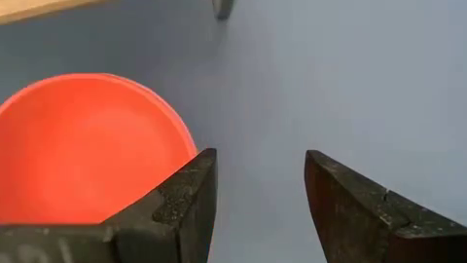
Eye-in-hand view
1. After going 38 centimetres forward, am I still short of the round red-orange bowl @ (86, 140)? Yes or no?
No.
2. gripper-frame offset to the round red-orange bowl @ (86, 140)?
14.7 centimetres to the left, 7.6 centimetres down, 16.8 centimetres forward.
